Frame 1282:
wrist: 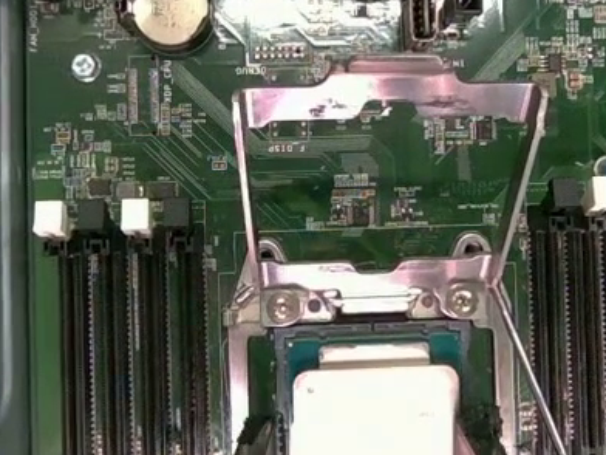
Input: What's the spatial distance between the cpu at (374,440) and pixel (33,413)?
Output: I'd say 0.090 metres.
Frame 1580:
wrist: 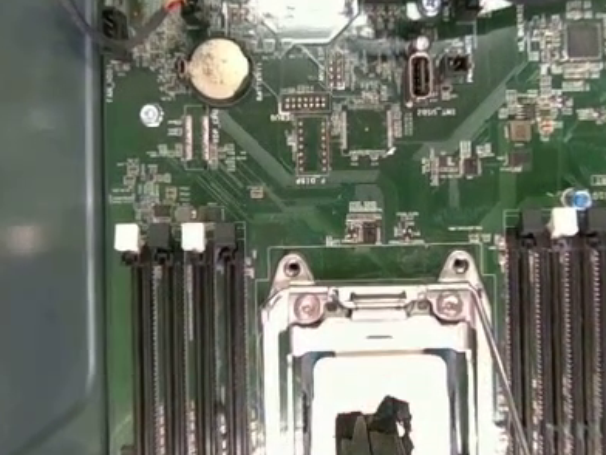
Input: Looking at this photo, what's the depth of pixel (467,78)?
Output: About 0.203 metres from the camera.
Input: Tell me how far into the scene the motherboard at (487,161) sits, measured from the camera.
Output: The camera is 0.204 metres from the motherboard at (487,161).
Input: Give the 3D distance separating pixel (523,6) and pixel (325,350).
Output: Estimated: 0.134 metres.
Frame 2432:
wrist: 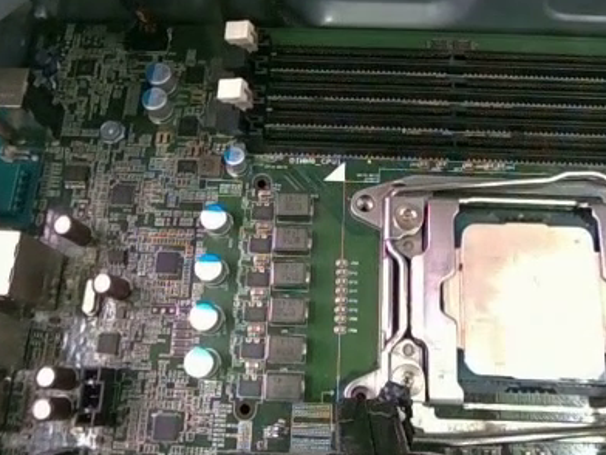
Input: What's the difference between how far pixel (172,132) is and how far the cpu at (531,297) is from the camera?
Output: Something like 0.027 metres.
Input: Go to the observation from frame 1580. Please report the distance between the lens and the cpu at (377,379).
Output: The depth is 0.201 metres.
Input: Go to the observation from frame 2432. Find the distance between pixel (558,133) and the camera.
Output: Pixel (558,133) sits about 0.192 metres away.
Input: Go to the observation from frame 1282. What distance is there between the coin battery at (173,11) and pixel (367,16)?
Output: 0.052 metres
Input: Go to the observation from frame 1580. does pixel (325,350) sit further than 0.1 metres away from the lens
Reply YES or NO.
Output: YES
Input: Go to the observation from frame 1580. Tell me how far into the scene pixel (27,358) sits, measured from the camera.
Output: 0.166 metres.
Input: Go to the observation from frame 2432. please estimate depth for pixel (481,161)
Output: About 0.192 metres.
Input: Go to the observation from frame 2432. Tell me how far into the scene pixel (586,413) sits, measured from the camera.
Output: The camera is 0.169 metres from pixel (586,413).
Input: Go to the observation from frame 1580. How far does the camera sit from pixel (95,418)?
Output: Looks like 0.207 metres.
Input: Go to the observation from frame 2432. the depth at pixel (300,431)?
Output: Depth: 0.175 metres.
